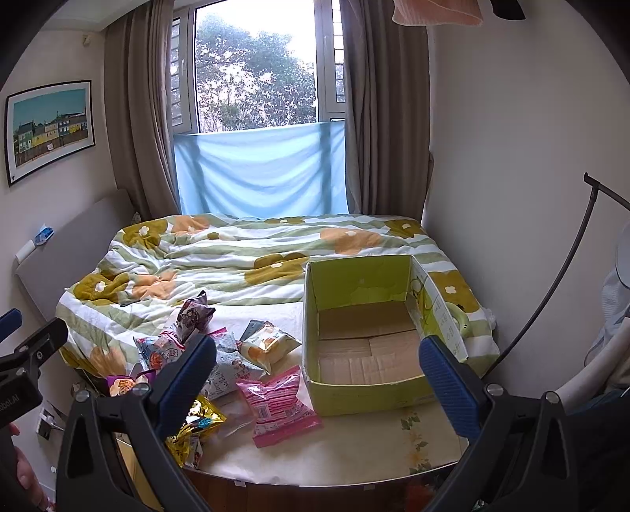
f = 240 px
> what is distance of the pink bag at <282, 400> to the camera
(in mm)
323 mm
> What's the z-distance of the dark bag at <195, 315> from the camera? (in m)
0.462 m
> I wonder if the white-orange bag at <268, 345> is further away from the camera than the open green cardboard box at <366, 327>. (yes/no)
no
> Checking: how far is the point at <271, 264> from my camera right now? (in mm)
1028 mm
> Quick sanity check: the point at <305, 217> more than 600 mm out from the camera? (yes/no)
yes
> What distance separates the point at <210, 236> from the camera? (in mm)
1189 mm
